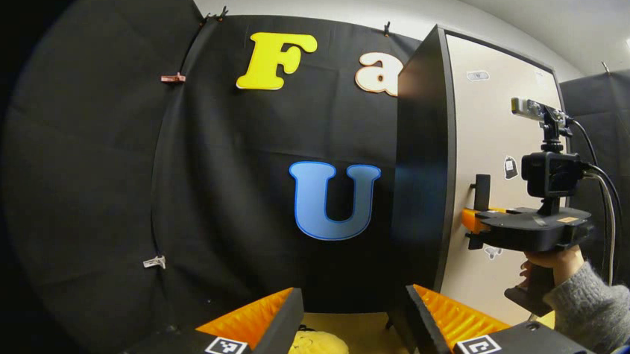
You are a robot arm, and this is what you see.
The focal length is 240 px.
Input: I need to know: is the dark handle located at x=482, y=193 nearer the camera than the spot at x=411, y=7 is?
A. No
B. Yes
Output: B
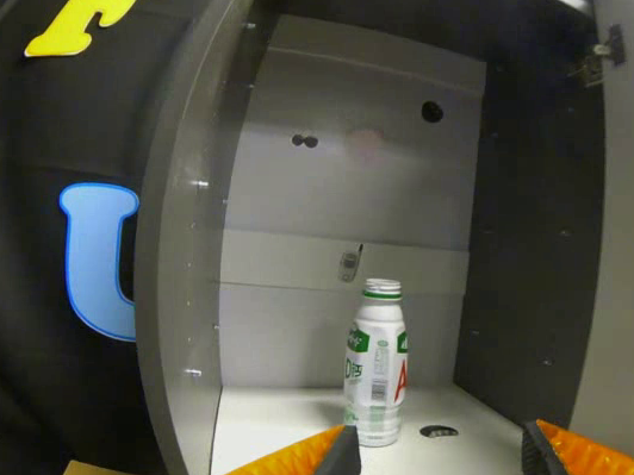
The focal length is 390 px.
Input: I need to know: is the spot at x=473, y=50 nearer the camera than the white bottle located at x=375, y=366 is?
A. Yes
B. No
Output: B
